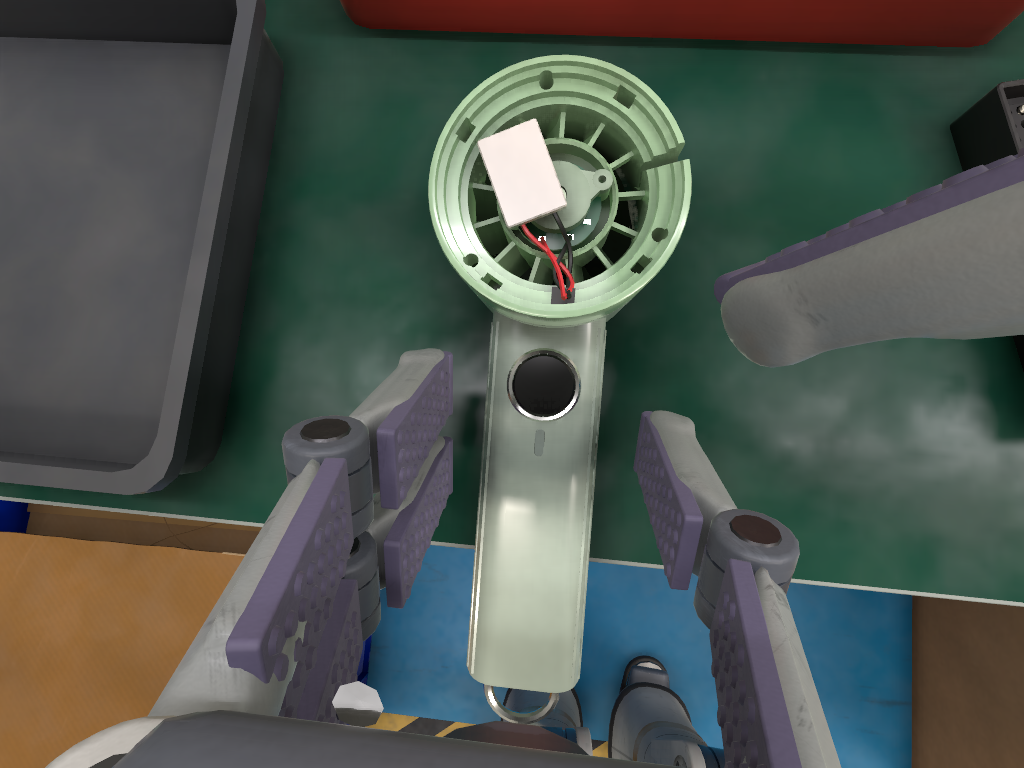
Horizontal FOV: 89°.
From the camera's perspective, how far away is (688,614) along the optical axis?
866mm

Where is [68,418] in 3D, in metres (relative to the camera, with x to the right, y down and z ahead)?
(-0.159, 0.012, 0.187)

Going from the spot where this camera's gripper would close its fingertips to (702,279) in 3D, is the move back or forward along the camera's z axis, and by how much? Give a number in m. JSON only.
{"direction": "forward", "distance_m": 0.053}

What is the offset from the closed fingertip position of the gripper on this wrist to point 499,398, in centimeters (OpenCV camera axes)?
(-1.1, -1.6, 1.5)

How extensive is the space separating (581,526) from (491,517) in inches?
1.00

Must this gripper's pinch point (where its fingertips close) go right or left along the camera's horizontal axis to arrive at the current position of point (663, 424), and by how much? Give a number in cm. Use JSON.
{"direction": "right", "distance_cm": 3.1}

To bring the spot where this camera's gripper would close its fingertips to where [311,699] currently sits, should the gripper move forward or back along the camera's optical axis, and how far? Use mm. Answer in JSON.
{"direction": "back", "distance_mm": 56}

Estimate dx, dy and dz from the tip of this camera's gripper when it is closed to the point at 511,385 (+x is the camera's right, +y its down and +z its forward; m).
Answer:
(-0.008, -0.020, 0.013)

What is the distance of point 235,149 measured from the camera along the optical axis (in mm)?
172

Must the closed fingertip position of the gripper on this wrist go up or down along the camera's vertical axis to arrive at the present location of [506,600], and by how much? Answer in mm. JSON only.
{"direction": "down", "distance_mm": 41}

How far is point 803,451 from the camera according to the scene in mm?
173

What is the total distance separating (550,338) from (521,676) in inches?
3.74

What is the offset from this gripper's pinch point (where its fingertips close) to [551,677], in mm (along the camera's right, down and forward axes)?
(4, 62, 14)

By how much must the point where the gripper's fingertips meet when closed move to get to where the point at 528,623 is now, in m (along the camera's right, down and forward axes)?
(-0.003, 0.047, 0.014)

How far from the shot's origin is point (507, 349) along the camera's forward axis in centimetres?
14.5

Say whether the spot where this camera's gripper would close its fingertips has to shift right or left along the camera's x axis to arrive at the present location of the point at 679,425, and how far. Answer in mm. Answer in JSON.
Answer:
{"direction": "right", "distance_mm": 35}

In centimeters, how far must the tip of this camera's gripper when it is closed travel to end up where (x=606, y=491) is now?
5.2

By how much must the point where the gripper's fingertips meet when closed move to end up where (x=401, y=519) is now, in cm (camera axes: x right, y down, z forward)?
(-3.2, 1.0, -1.7)

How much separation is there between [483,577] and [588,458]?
4.5cm

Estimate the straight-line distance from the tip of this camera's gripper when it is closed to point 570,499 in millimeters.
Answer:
20
